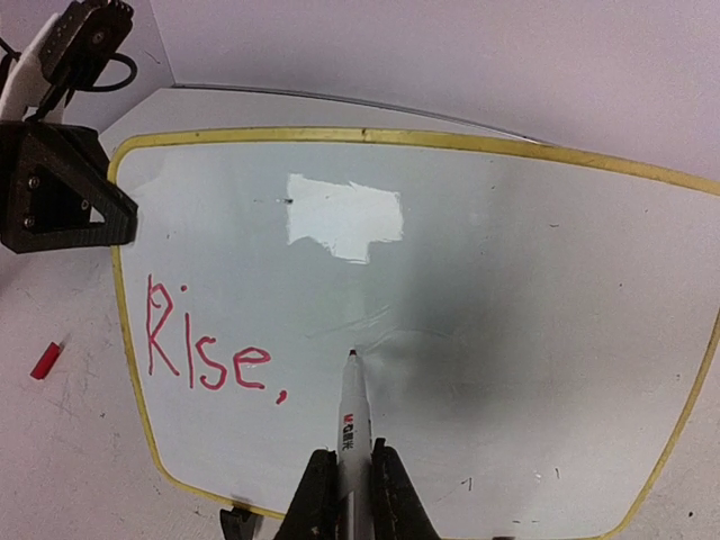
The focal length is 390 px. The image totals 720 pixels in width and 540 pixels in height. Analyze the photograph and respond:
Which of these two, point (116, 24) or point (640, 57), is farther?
point (640, 57)

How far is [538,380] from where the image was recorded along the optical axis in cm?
14.6

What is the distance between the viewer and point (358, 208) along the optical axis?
141 mm

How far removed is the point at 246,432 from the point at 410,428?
0.270 feet

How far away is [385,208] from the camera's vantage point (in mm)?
139

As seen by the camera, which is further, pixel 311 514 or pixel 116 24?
pixel 116 24

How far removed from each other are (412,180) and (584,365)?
10.5 centimetres

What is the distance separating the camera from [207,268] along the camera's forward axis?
16.0 centimetres

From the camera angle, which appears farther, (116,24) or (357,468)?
(116,24)

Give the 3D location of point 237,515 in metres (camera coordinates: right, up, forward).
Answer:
(-0.066, -0.141, 0.188)

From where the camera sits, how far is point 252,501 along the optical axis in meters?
0.197

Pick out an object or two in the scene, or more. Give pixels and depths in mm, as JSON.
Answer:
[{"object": "marker", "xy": [352, 417], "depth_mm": 106}]

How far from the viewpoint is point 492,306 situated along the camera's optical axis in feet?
0.464

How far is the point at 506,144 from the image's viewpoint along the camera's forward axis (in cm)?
12.5

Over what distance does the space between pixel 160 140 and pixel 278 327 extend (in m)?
0.097

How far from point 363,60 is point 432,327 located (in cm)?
50.4

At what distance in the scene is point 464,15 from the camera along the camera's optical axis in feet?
1.311

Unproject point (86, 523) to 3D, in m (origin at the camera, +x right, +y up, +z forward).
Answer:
(-0.205, -0.194, 0.207)
